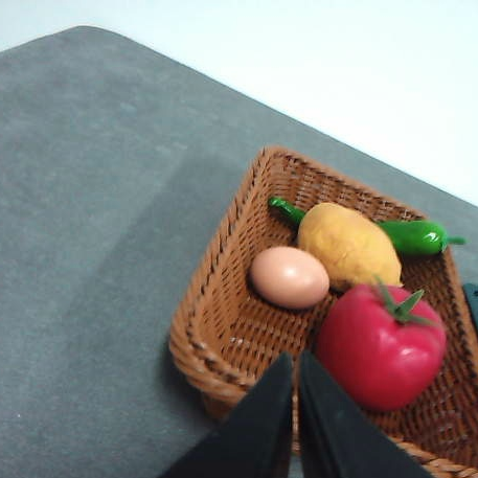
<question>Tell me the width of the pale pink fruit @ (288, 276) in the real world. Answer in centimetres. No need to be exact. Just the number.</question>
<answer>6</answer>
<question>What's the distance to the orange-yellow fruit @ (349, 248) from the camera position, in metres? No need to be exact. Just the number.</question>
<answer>0.36</answer>
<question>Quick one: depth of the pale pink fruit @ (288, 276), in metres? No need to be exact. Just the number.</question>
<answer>0.33</answer>
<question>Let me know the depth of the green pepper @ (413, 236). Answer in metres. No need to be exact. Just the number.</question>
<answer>0.42</answer>
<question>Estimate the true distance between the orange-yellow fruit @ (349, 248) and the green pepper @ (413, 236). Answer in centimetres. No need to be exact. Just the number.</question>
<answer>9</answer>
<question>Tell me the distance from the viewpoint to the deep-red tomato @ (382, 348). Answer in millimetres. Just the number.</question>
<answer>270</answer>
